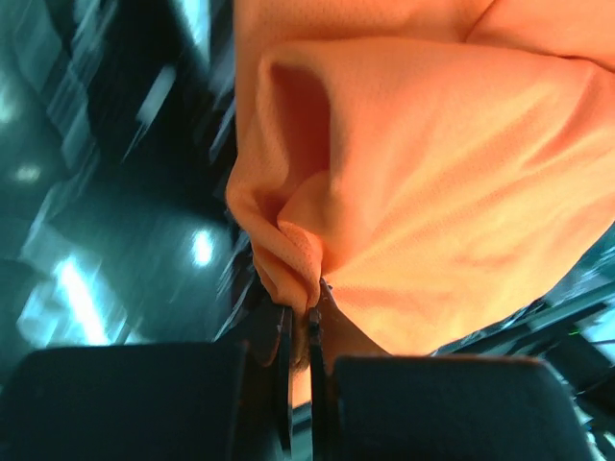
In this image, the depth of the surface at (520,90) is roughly 129 mm.
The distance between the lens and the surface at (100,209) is 111 mm.
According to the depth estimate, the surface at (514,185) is 163 mm from the camera.
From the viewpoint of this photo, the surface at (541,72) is 131 mm away.
